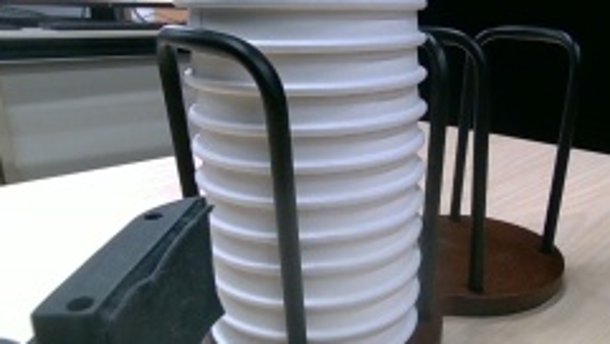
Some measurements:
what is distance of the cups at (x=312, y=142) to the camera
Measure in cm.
17.3 cm

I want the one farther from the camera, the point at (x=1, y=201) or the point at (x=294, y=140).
the point at (x=1, y=201)

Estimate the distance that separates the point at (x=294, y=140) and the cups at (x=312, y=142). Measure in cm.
0.6 cm

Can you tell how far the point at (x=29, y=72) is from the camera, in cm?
137.8 cm

